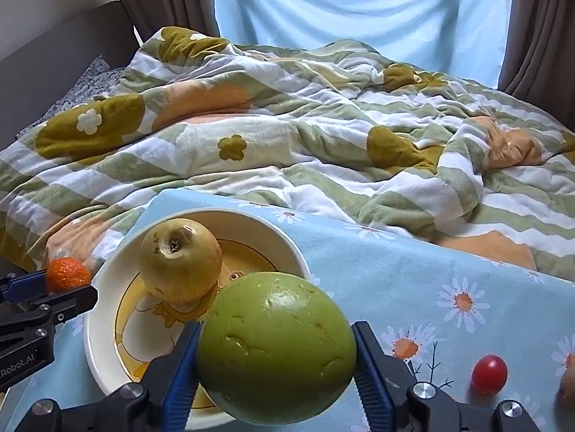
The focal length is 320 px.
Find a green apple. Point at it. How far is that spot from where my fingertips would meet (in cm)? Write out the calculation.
Where the fingertips would meet: pixel (277, 337), depth ~ 12.9 cm
Green apple: pixel (274, 355), depth ~ 8.5 cm
Ahead = object depth - fingertip depth = 8.5 - 12.9 = -4.4 cm
Right of the fingertips ~ -0.1 cm
Down from the fingertips ~ -0.7 cm
Total distance = sqrt(ahead**2 + right**2 + down**2) = sqrt((-4.4)**2 + (-0.1)**2 + (-0.7)**2) = 4.5 cm
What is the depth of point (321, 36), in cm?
117.5
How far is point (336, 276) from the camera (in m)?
0.283
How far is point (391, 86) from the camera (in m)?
0.864
